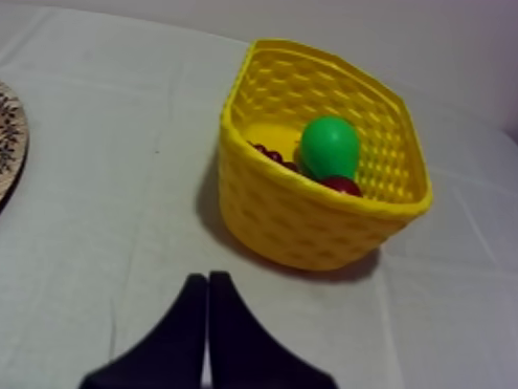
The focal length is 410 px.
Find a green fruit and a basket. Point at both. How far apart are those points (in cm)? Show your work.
Green fruit: pixel (331, 141), depth ≈ 38.6 cm
Basket: pixel (309, 227), depth ≈ 28.2 cm
Offset in the image plane ≈ 8.7 cm
Depth offset = 38.6 − 28.2 = 10.4 cm
Straight-line distance = √(offset in the image plane² + depth offset²) = √(8.7² + 10.4²) = 13.6 cm
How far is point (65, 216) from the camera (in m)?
0.313
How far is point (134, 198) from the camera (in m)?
0.345
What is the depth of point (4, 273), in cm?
26.3
